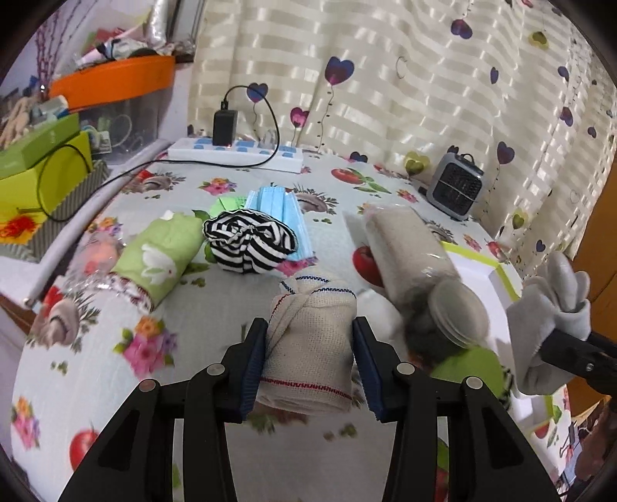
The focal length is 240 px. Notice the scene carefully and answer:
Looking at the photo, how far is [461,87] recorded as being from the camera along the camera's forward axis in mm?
363

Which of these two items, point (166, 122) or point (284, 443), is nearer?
point (284, 443)

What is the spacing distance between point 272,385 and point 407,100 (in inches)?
22.79

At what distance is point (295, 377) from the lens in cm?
9.1

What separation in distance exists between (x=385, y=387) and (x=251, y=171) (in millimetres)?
392

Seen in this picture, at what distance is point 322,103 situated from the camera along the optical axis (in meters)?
0.42

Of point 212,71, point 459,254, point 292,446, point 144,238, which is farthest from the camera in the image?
point 212,71

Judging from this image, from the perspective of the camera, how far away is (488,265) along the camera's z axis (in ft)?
1.05

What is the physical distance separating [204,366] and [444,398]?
160mm

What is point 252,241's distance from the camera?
0.21 meters

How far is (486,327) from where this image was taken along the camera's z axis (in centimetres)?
16.6

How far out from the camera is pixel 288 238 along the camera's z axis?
22.5 cm

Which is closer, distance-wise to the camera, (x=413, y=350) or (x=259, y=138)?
(x=413, y=350)

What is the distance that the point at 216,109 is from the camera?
0.43m

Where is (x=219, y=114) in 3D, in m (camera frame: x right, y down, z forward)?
(-0.155, -0.258, 0.337)

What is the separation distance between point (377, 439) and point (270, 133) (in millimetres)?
552

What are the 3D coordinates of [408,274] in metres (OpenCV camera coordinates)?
(0.093, 0.011, 0.207)

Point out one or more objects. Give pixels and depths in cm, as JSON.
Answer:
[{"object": "small grey heater", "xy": [456, 189], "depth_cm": 42.5}, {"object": "green flowered cloth", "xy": [162, 254], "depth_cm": 18.4}]
